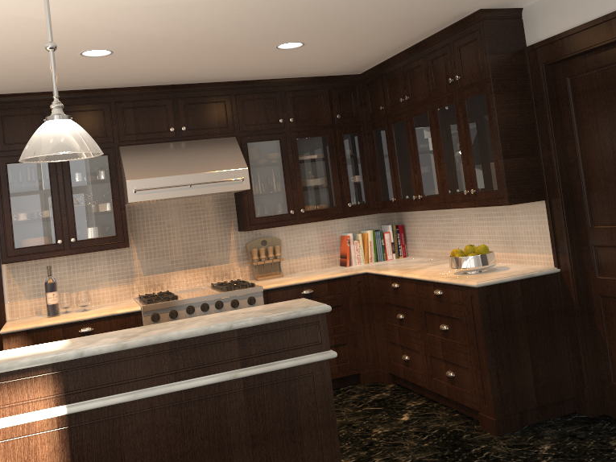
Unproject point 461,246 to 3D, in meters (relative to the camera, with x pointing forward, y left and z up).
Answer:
(5.60, -1.21, -0.12)

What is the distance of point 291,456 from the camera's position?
2.89 m

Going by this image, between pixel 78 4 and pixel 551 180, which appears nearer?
pixel 78 4

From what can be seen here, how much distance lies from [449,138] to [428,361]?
1574 millimetres

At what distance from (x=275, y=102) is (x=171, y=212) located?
1271 mm

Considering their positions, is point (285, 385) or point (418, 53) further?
point (418, 53)

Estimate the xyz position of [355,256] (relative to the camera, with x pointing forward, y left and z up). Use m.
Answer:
(6.33, -0.42, -0.22)

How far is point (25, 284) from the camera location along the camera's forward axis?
566cm

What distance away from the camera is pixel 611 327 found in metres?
4.27

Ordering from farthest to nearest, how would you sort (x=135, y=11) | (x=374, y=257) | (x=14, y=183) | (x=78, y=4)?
(x=374, y=257) > (x=14, y=183) > (x=135, y=11) > (x=78, y=4)

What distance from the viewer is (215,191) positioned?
18.1 ft

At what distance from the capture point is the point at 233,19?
3949mm

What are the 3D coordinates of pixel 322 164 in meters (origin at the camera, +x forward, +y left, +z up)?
(6.12, -0.13, 0.57)

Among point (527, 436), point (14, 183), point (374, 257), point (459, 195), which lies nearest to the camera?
point (527, 436)

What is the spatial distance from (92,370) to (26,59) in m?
2.49

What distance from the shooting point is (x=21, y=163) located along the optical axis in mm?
5373

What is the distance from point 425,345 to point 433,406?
1.36ft

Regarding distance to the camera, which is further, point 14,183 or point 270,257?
point 270,257

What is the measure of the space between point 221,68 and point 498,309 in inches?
104

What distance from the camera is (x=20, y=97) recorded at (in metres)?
5.36

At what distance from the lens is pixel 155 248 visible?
5969 mm

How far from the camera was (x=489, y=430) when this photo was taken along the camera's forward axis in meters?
4.39

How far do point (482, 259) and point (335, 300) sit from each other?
5.02 feet
